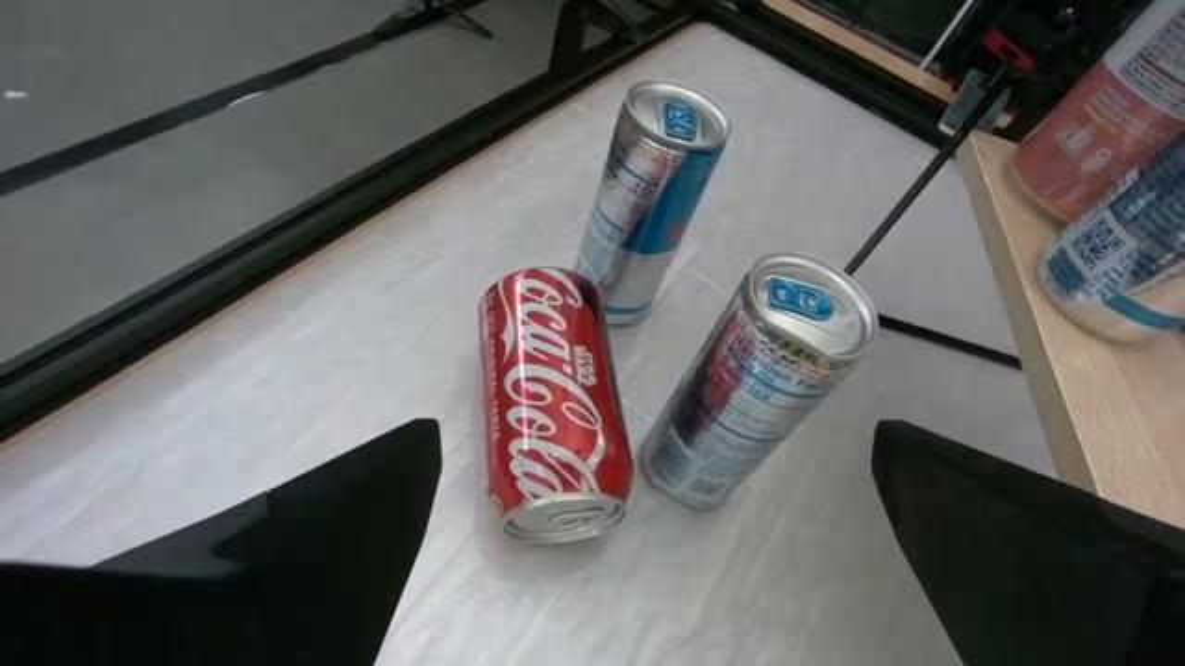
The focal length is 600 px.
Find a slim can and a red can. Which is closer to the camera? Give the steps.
Slim can: pixel (1113, 261), depth ≈ 21.0 cm
Red can: pixel (558, 444), depth ≈ 24.0 cm
Comparison: 21.0 < 24.0
Answer: slim can
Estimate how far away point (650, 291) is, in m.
0.35
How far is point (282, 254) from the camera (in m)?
0.34
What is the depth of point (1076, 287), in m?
0.22
